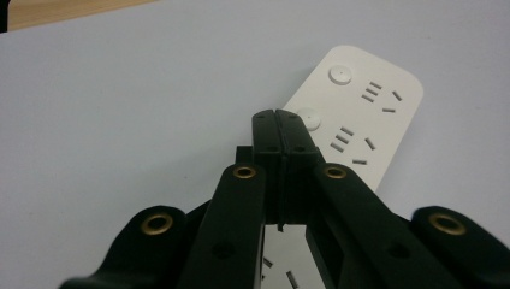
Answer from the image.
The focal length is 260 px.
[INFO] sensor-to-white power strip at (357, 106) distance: 159 mm
